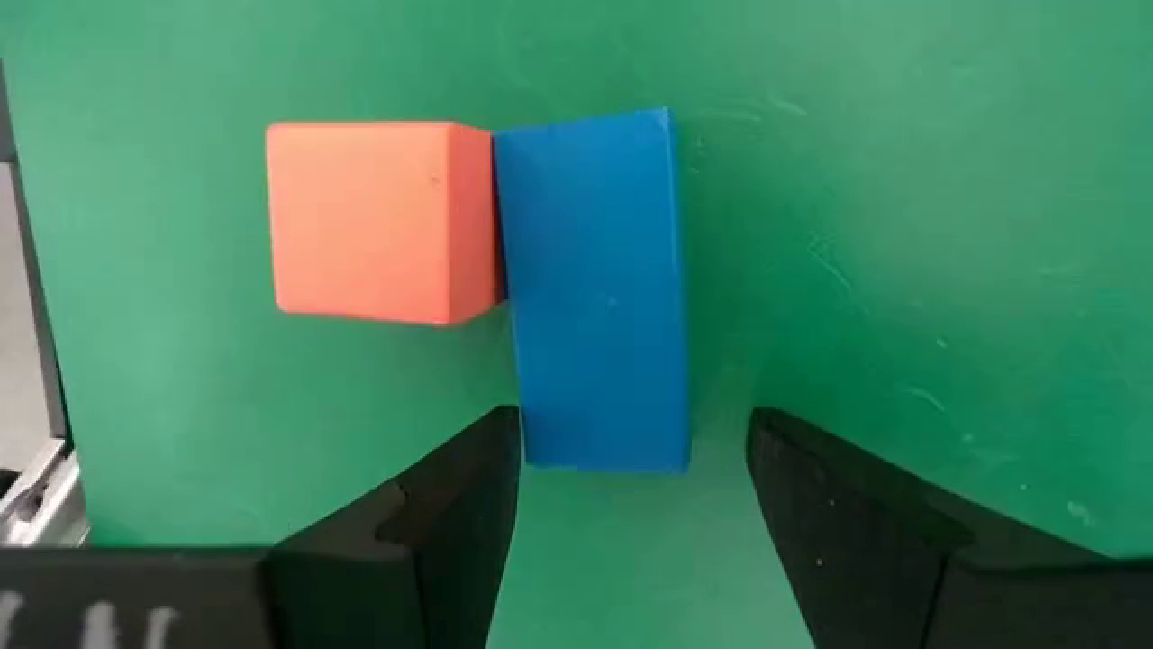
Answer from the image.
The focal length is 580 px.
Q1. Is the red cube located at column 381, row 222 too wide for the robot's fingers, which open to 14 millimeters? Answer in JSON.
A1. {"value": true}

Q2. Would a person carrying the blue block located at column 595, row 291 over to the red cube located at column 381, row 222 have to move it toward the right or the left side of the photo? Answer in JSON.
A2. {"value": "left"}

